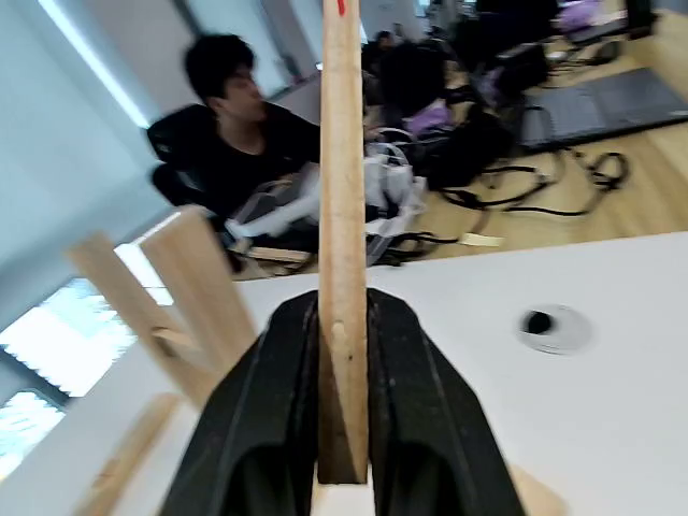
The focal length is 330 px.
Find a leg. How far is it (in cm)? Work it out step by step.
Pixel: (342, 214)
Endpoints: (319, 241), (364, 241)
Span in pixels = 364 - 319 = 45 px
Actual span: about 1.3 cm
Distance = focal length * actual span / span in pixels = 330 * 1.3 / 45 = 9.5 cm
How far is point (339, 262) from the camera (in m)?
0.086
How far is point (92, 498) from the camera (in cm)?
31.9
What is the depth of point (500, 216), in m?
0.451
